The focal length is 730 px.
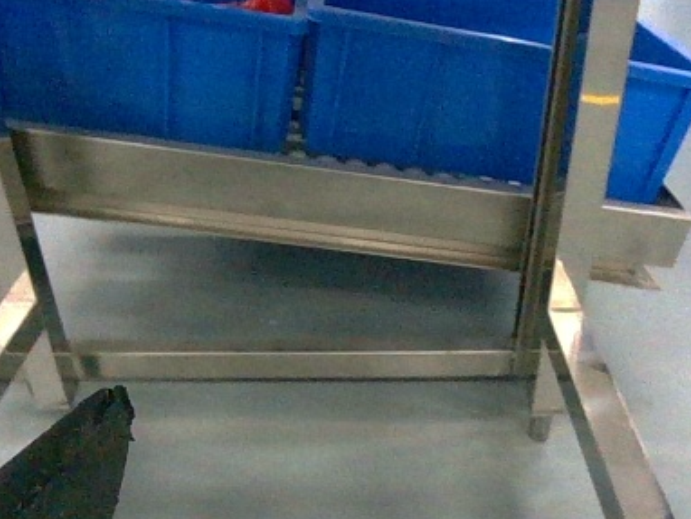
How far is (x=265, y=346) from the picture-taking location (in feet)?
2.991

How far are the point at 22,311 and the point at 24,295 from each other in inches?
0.85

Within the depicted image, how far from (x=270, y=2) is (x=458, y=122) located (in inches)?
13.58

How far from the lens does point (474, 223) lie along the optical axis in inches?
33.33

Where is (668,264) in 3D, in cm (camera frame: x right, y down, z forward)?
(38.6, 0.7, 86.2)

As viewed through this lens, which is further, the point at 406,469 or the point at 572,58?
the point at 406,469

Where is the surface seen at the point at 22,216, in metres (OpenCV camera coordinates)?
(-0.332, -0.045, 0.749)

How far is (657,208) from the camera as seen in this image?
32.89 inches

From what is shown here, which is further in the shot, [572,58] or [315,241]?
[315,241]

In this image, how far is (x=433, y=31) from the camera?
0.770 metres

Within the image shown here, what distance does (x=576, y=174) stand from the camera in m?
0.682

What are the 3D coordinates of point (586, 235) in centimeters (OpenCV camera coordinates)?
(24.0, -2.3, 71.7)

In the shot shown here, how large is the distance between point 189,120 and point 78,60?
0.133 m

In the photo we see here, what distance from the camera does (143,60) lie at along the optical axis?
79.0cm

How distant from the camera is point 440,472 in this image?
826 millimetres

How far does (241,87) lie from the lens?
81.0 centimetres

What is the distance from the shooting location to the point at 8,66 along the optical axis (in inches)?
31.56

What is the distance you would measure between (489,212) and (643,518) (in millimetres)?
396

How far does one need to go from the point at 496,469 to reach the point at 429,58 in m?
0.470

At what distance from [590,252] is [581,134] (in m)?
0.129

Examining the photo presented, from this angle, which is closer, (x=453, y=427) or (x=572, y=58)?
(x=572, y=58)
